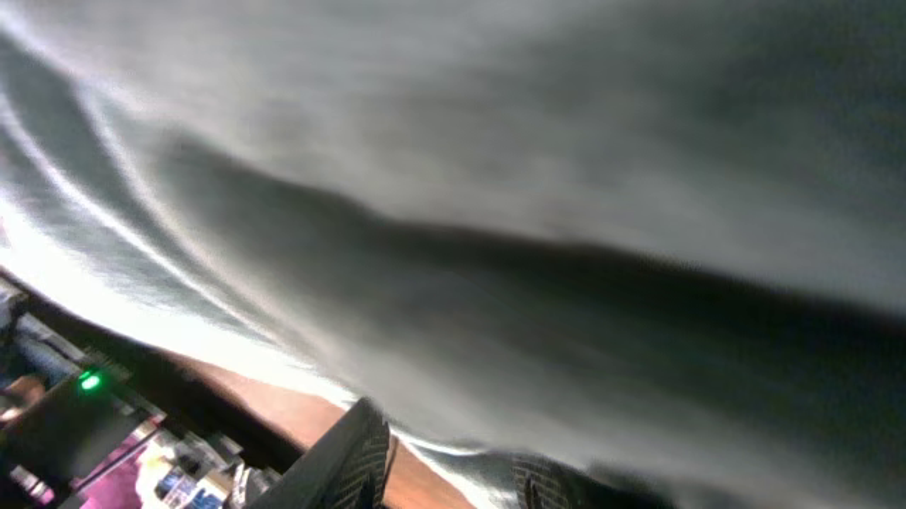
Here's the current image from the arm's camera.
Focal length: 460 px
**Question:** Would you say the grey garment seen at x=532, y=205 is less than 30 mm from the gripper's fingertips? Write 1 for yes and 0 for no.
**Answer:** 0

